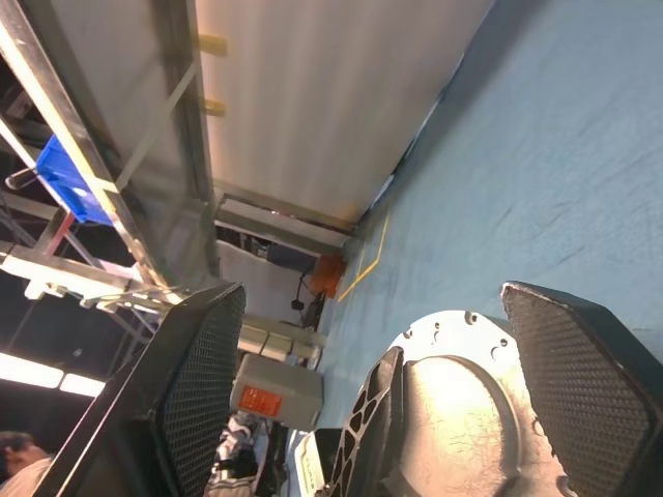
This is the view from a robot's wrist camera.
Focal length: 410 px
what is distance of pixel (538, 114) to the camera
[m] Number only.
0.33
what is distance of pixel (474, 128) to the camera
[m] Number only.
0.48
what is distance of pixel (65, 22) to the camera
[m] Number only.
0.34
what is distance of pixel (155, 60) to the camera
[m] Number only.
0.53
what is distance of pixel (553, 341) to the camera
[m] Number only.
0.08
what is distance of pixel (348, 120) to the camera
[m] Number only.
0.81
